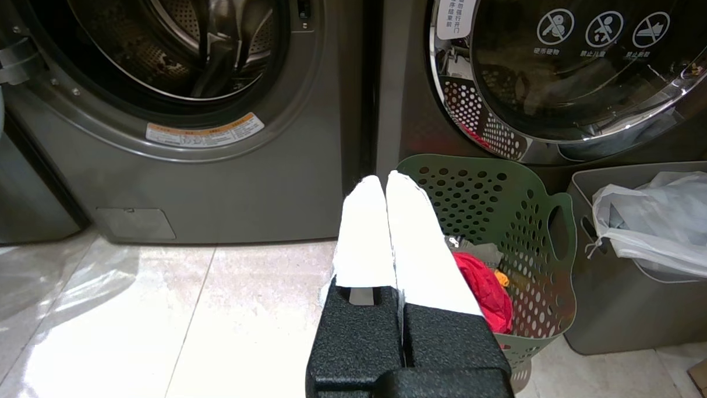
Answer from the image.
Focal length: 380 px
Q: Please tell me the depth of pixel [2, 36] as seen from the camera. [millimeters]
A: 634
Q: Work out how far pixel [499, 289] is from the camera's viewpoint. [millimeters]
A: 761
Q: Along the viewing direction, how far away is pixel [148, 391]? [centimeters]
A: 75.0
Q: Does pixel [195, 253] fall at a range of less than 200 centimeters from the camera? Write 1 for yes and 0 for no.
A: 1
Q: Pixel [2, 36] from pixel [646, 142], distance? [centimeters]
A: 116.8
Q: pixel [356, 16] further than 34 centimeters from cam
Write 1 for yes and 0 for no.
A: 1
